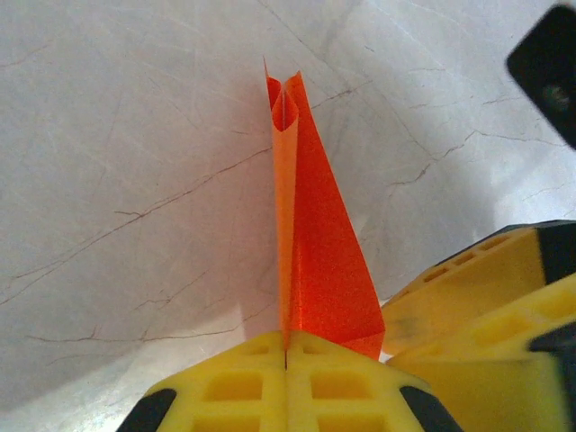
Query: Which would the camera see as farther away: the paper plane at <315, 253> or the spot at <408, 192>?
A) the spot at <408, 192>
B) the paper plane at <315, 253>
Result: A)
